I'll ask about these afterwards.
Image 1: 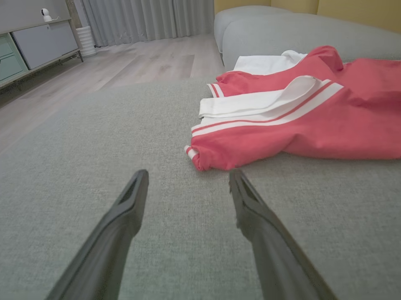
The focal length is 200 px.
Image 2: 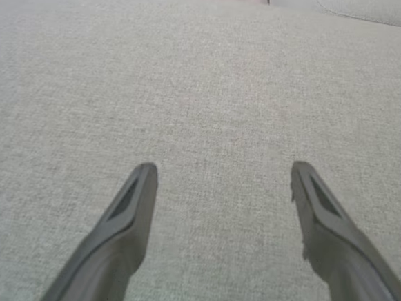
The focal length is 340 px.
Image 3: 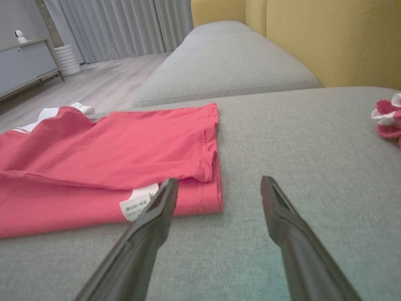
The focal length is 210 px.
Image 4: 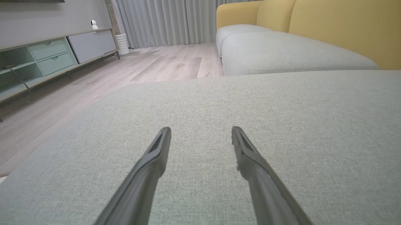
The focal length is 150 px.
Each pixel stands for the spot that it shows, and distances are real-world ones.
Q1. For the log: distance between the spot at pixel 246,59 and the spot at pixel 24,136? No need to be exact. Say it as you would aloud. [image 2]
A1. seven inches

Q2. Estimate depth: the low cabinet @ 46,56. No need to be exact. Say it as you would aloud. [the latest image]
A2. fifty-seven inches

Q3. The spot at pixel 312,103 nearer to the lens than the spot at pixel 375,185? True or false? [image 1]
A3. false

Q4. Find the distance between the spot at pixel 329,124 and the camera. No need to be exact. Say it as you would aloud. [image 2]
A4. nine inches

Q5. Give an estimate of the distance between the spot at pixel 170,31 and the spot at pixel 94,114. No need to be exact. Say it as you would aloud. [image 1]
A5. one hundred forty inches

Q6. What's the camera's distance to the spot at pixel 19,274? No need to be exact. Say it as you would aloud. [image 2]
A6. six inches

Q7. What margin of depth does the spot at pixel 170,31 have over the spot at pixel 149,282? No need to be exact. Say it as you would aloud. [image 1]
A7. one hundred twenty-six inches

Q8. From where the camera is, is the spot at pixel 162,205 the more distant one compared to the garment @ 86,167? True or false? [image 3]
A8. false

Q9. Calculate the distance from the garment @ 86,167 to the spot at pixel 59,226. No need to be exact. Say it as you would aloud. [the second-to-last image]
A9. three inches

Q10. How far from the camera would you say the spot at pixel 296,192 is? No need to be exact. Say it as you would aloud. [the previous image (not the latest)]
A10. seven inches

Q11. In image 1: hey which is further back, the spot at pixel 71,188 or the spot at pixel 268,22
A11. the spot at pixel 268,22

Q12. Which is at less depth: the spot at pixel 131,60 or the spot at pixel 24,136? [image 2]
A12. the spot at pixel 24,136

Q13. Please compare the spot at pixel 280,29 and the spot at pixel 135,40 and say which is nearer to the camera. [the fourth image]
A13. the spot at pixel 280,29

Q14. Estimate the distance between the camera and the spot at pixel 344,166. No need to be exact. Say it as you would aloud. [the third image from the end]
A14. eight inches

